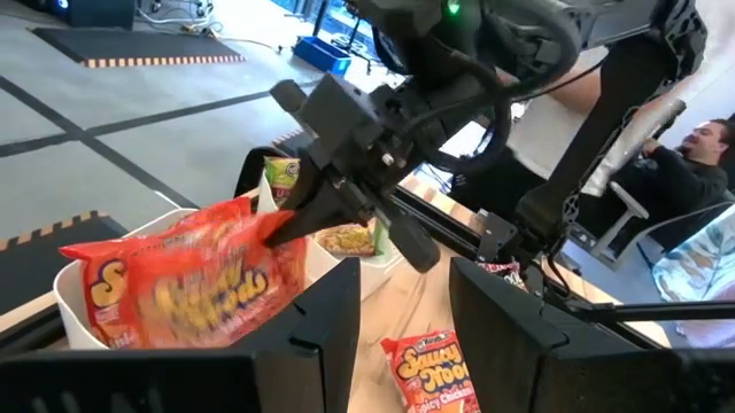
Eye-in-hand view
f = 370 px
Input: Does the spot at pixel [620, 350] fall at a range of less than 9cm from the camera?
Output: Yes.
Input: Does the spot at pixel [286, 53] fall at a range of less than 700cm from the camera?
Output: Yes.
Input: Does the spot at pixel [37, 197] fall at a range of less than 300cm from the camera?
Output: Yes.
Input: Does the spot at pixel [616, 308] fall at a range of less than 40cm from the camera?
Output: No.
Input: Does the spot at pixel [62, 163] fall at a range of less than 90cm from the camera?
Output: No.
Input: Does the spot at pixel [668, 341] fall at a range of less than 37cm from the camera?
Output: No.
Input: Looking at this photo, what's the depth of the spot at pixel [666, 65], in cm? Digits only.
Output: 41.2
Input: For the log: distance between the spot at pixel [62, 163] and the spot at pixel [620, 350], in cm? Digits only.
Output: 207.2
